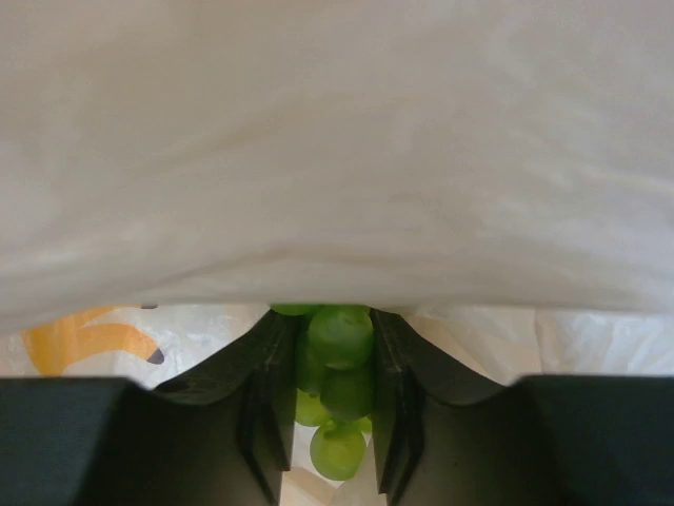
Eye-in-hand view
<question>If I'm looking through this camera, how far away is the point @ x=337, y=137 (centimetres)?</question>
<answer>13.8 centimetres</answer>
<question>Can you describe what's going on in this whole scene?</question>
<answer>A dark gripper reaches in from the bottom of the view, with green grapes between its fingers. A blurry off-white sheet-like surface covers the upper part of the picture. Behind the gripper is a pale, wrinkled surface with an orange-yellow, banana-like design on the left.</answer>
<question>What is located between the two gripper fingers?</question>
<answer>A bunch of green grapes</answer>
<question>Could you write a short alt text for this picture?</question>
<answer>A dark two-fingered gripper closes around a bunch of green grapes against a pale, crinkled backdrop.</answer>
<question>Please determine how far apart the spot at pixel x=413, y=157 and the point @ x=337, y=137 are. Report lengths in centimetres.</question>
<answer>2.6 centimetres</answer>
